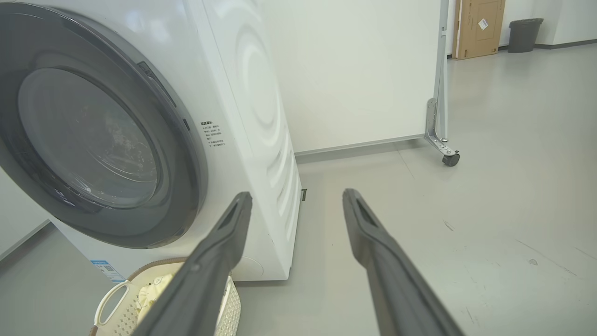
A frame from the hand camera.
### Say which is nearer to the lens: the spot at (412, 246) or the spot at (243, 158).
spot at (243, 158)

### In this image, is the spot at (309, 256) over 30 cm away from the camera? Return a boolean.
True

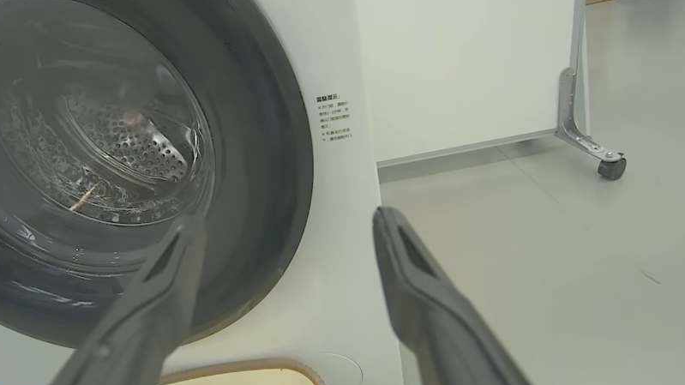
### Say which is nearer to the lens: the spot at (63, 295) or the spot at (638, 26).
spot at (63, 295)

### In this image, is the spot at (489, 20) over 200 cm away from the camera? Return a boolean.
False

